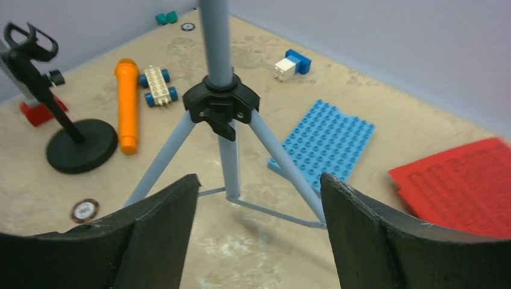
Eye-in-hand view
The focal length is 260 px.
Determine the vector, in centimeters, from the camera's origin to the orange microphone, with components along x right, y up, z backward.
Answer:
-25.2, 8.1, -49.1
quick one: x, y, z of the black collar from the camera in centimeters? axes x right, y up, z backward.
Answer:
-3.2, 3.7, -21.0
